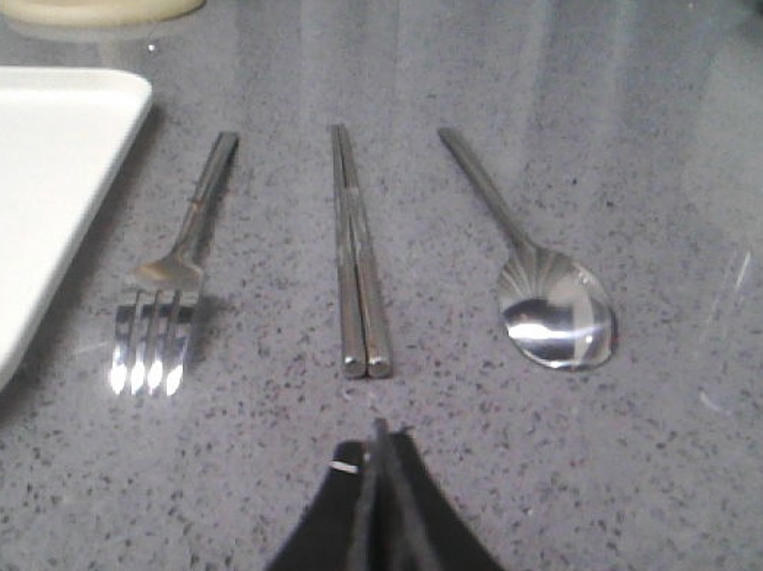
- Current distance from fingertips to the fork at [173, 279]? I need it in centimetres. Don't use digits.
- thirteen centimetres
